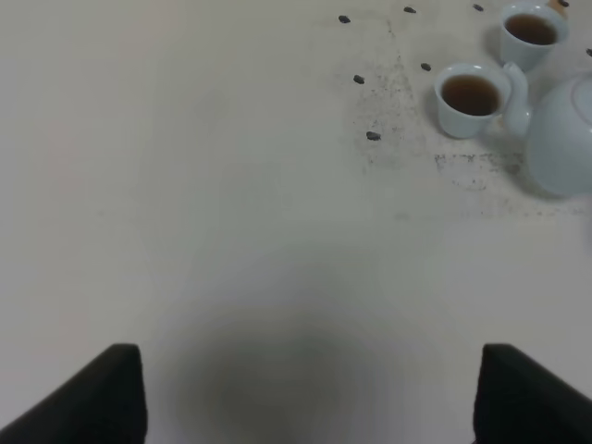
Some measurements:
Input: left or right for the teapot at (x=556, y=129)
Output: right
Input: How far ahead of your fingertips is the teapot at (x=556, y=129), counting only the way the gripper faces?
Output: about 237 millimetres
